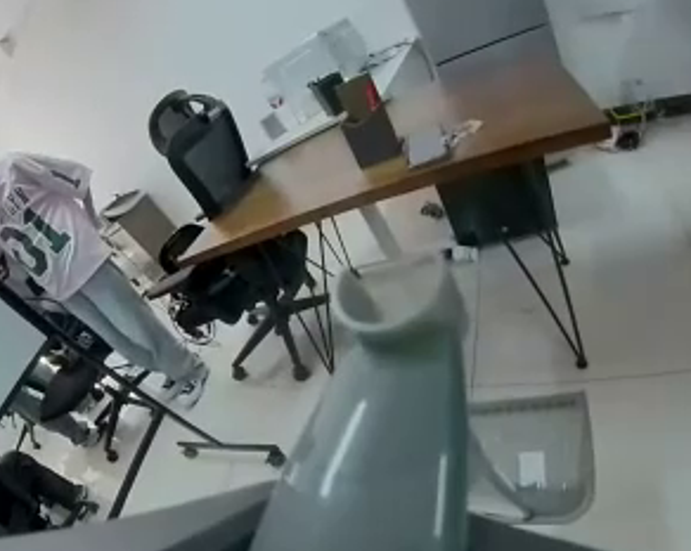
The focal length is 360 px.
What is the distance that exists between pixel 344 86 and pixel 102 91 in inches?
113.90

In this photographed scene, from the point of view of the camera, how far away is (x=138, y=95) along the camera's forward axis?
2.43 meters

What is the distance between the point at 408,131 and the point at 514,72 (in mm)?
312

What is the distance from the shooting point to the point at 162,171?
115.55 inches

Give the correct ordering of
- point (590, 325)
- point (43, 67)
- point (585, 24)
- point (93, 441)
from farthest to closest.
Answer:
point (43, 67) → point (93, 441) → point (585, 24) → point (590, 325)

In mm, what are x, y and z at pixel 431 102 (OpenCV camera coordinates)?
(217, -433, 848)

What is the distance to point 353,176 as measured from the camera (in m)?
0.73

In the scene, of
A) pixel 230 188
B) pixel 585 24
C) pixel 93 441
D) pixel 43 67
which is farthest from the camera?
pixel 43 67

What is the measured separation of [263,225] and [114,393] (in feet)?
5.86

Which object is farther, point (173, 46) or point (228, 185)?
point (173, 46)

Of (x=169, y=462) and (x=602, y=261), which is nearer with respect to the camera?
(x=602, y=261)

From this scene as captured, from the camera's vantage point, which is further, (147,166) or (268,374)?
(147,166)

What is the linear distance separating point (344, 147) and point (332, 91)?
309 mm

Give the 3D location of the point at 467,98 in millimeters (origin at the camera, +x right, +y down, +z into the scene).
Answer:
(279, -407, 763)

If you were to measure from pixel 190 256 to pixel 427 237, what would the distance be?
1178mm

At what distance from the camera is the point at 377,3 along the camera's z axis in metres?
1.75

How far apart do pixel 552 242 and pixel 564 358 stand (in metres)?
0.41

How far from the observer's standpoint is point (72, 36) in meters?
2.12

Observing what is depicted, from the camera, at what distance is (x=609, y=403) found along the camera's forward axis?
819 mm

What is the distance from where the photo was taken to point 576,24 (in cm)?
141.7

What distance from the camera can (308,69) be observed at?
134.4 centimetres

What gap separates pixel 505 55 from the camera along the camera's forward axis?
4.409ft

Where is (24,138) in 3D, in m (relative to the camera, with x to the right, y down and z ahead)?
(-3.453, -1.576, 2.971)
